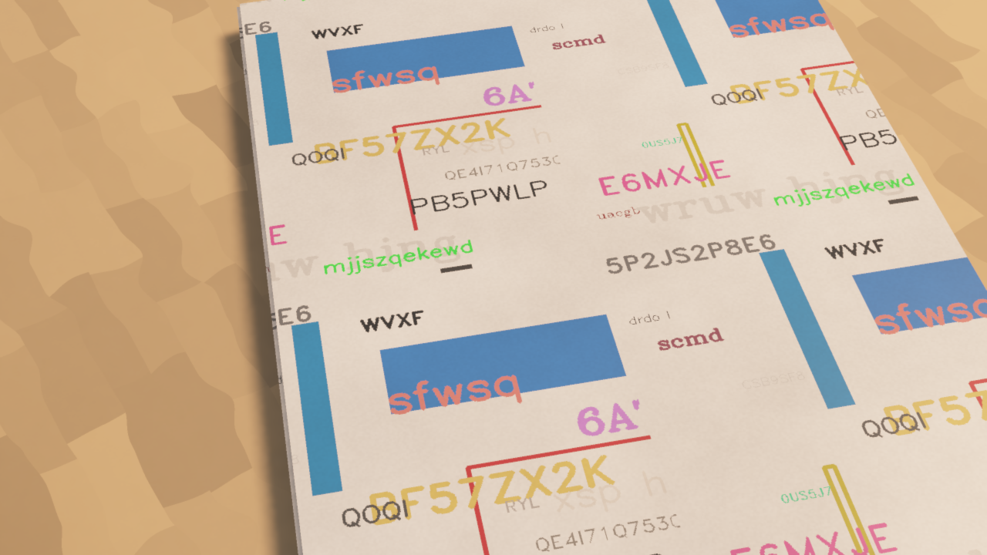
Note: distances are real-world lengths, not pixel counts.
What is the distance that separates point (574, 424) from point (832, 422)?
0.055m

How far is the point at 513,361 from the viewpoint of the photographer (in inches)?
12.80

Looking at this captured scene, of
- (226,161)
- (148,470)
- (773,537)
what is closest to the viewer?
(773,537)

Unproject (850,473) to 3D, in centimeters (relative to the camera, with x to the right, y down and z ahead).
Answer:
(7.4, 4.1, 30.2)

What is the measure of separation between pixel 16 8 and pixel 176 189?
0.334 feet

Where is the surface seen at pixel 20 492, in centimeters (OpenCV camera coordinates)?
(-10.3, 4.7, 31.5)

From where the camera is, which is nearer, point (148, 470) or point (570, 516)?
point (570, 516)

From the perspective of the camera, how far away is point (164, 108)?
40.4 centimetres

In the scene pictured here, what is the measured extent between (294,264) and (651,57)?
4.71 inches

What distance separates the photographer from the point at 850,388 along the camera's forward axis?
0.317 metres

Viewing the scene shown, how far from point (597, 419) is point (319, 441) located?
6.0 cm

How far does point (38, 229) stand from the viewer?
1.219ft

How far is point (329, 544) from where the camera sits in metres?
0.293

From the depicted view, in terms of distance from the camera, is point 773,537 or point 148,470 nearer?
point 773,537

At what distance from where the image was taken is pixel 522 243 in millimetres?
351

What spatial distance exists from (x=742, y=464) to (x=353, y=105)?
5.88 inches

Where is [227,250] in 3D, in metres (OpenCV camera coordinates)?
(-0.067, -0.007, 0.365)

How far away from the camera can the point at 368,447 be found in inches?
12.19

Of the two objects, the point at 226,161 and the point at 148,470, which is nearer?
the point at 148,470

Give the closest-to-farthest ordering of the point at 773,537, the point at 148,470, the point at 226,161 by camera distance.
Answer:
1. the point at 773,537
2. the point at 148,470
3. the point at 226,161

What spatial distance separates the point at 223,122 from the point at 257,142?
2.5 centimetres

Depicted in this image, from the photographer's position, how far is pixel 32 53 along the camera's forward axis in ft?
1.385

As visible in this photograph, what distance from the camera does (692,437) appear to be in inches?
12.18
